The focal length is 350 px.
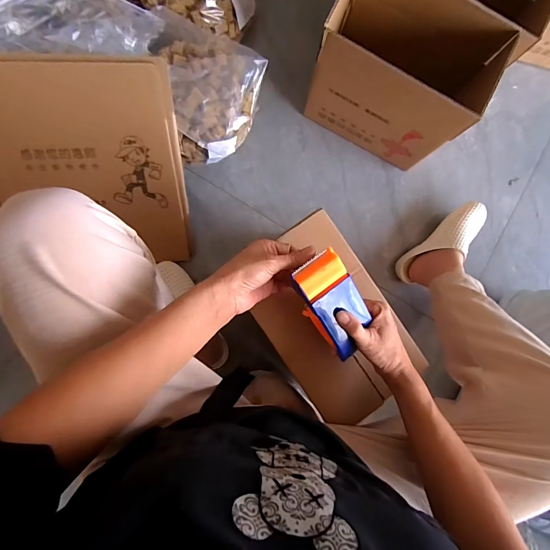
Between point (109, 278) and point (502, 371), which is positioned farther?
point (502, 371)

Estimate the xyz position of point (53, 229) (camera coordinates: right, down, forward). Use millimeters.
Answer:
(-203, -42, 333)

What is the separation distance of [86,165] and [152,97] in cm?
17.1

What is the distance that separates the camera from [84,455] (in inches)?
12.02

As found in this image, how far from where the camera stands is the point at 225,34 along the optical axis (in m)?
0.678

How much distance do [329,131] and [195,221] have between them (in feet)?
1.223

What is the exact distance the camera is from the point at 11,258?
321 millimetres

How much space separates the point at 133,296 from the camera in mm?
387

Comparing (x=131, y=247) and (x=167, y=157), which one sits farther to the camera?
(x=167, y=157)

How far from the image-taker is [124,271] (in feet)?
1.244

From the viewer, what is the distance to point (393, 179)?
0.795 m

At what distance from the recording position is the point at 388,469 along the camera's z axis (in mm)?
418

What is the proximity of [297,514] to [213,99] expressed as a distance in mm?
631

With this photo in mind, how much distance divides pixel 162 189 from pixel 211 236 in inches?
5.64

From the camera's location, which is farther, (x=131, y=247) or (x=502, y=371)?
(x=502, y=371)

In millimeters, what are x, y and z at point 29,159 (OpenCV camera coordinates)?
(-420, -200, 621)

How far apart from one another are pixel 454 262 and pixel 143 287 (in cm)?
60.7

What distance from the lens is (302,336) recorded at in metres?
0.503

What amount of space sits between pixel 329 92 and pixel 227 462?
64.7 centimetres

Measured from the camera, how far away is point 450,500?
1.123 feet

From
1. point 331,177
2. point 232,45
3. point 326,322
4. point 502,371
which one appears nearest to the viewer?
point 326,322

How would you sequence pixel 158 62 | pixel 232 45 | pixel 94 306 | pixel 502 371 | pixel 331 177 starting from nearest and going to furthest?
pixel 94 306, pixel 502 371, pixel 158 62, pixel 232 45, pixel 331 177

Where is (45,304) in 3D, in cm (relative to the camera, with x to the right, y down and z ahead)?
(-20.9, 2.7, 33.3)
